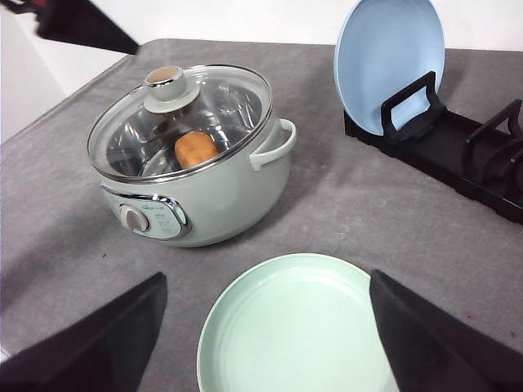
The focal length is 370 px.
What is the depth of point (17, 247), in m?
0.564
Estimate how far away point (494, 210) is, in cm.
43.4
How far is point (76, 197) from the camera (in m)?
0.623
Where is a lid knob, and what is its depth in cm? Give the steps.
Location: (172, 90)
Edges: (147, 89), (198, 89)
Span in the image = 198 - 147 = 51 px
Real span ≈ 5.9 cm
Depth = focal length × real span / span in the image = 370 × 5.9 / 51 = 42.8 cm
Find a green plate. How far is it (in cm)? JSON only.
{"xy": [291, 327], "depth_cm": 38.2}
